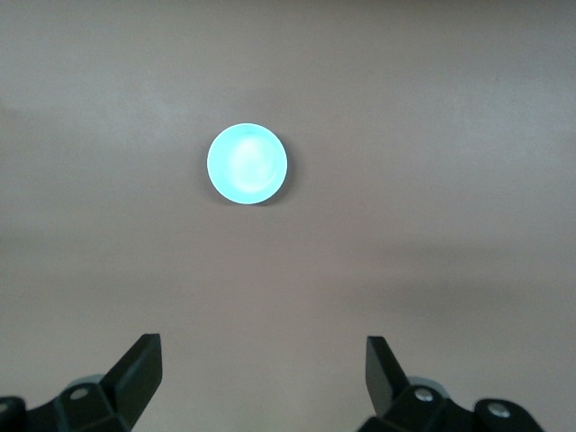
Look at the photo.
Camera distance of pixel 176,343, in inches? Roughly is fine. -> 24
What depth does the camera see pixel 100,363 at, in inches? Roughly is fine. -> 24
i need the depth for pixel 145,97
Measure in inches. Roughly is fine. -> 22
